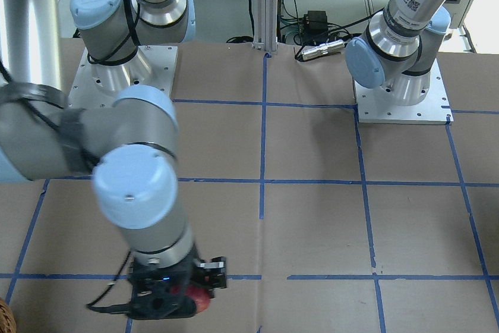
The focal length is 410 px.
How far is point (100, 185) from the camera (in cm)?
40.2
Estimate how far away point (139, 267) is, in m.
0.522
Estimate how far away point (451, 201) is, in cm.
96.9
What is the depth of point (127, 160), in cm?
41.6
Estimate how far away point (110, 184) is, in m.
0.400
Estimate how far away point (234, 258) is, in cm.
86.9
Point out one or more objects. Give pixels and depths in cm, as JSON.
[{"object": "aluminium frame post", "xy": [265, 10], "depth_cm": 109.1}, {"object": "silver cylindrical connector", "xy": [332, 47], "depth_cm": 118.6}, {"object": "black power adapter", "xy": [315, 31], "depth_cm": 225.6}]
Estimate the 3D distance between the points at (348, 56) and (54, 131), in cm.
66.6
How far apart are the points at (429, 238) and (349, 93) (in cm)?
46.0
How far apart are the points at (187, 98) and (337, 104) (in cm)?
39.7
